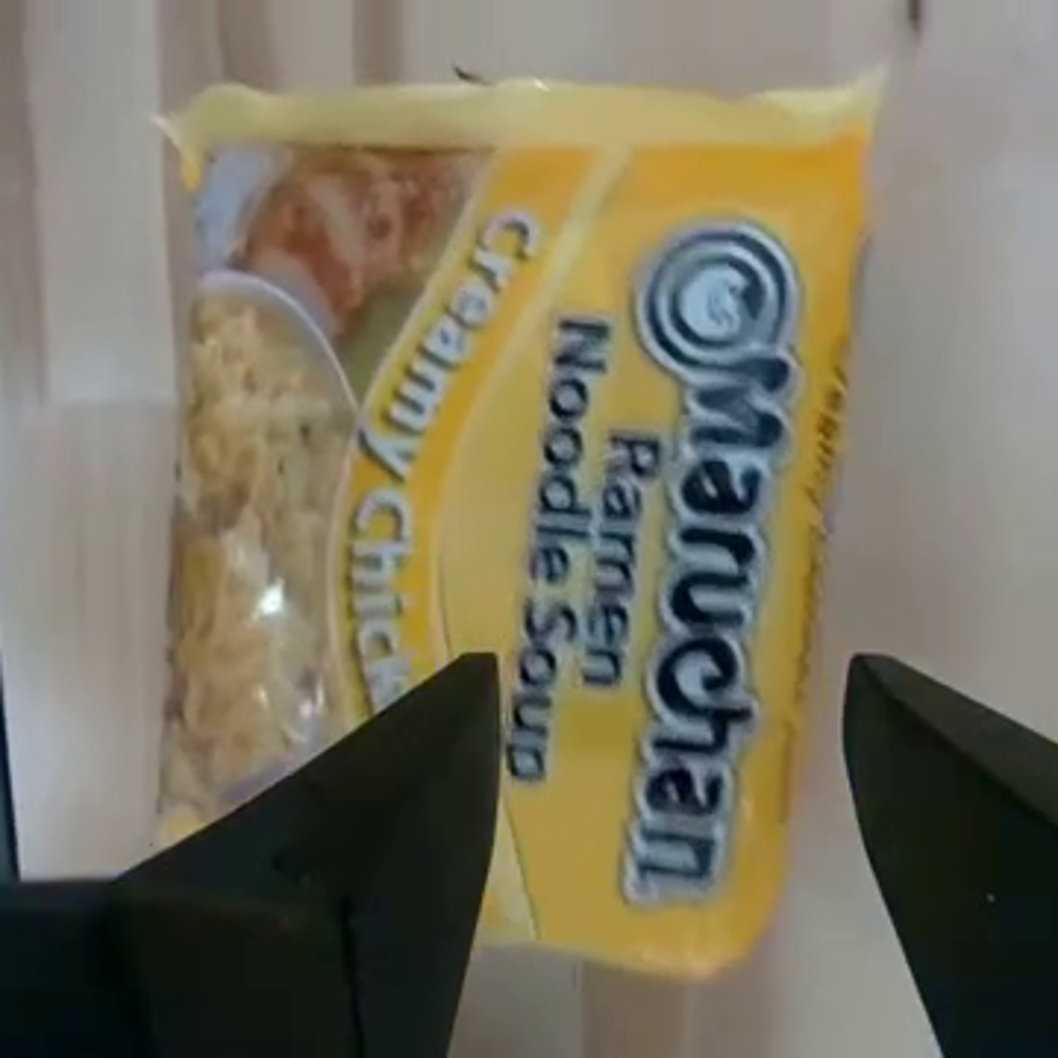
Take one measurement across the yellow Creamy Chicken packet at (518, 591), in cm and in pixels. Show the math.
True size ≈ 13.2 cm
Edge pixels: (515, 937), (523, 82)
Size in pixels = sqrt((523 - 515)^2 + (937 - 82)^2) = 855 px
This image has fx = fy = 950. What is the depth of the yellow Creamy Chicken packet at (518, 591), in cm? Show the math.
Distance = focal length * true size / size in pixels = 950 * 13.2 / 855 = 14.7 cm
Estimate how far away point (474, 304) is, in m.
0.140
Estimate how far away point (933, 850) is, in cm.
8.3
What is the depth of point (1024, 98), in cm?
14.6
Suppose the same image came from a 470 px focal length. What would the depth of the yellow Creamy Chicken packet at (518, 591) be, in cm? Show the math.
Distance = focal length * true size / size in pixels = 470 * 13.2 / 855 = 7.3 cm
